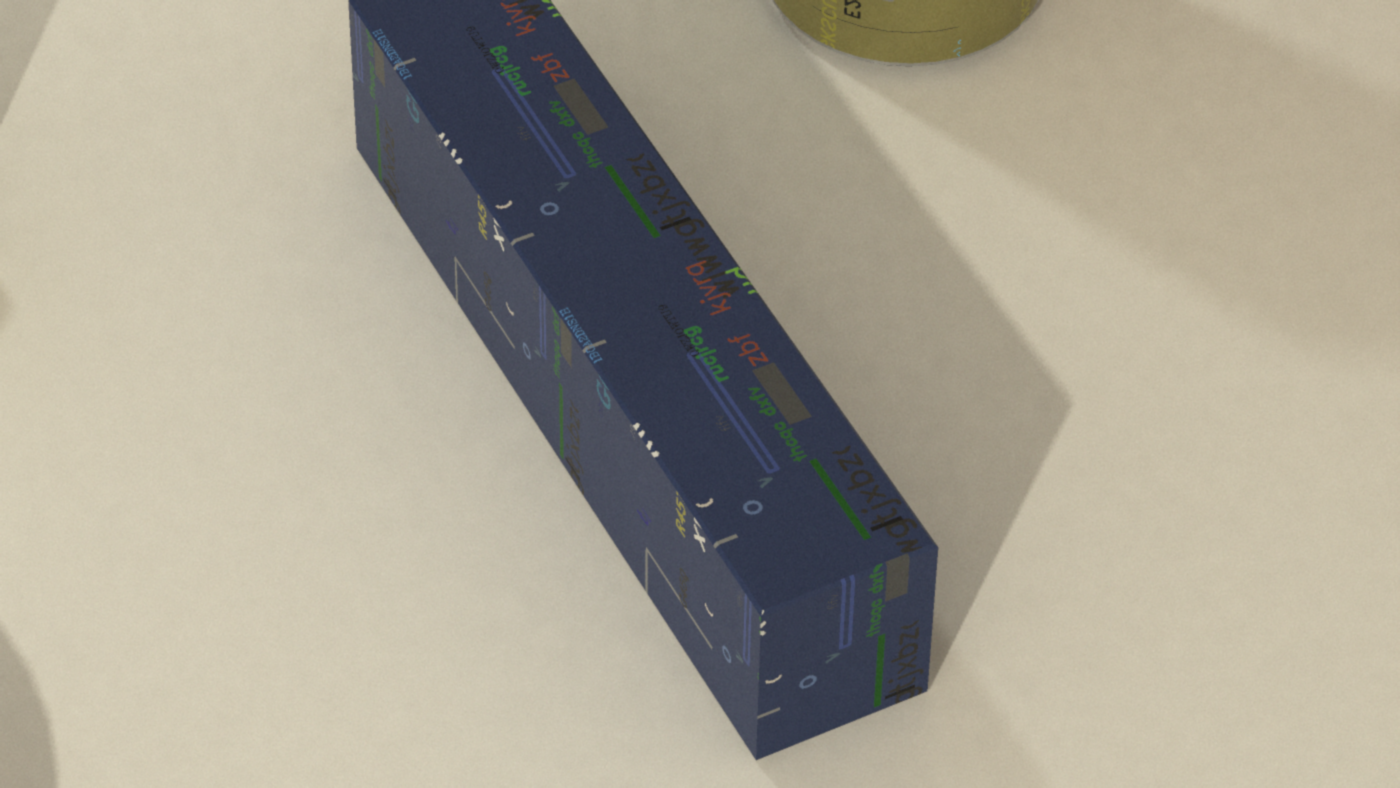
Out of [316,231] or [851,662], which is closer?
[851,662]

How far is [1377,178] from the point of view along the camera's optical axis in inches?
43.61

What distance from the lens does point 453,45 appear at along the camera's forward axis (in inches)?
41.91

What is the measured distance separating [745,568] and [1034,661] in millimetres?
79

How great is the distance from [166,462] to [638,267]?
0.368 ft

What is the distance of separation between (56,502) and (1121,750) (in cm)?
23.1

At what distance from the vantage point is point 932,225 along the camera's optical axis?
1096 mm

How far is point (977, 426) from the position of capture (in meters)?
1.06

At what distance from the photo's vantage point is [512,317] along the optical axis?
1.04 m

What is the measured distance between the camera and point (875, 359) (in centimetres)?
106.9

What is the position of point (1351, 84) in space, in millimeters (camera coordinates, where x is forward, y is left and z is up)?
(1128, -150, 71)

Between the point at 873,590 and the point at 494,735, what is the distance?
8.6 centimetres

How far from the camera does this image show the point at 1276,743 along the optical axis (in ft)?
3.28

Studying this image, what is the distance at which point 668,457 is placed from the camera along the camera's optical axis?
3.235ft

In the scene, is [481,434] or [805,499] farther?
[481,434]

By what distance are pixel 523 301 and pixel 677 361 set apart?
0.04m

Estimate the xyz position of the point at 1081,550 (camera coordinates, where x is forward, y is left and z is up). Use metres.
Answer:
(1.034, -0.080, -0.033)

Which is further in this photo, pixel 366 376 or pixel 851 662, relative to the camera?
pixel 366 376

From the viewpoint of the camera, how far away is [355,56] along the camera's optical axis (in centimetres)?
108.4

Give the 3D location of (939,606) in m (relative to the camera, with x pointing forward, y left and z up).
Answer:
(1.023, -0.050, -0.044)

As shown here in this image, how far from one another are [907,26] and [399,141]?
123 mm
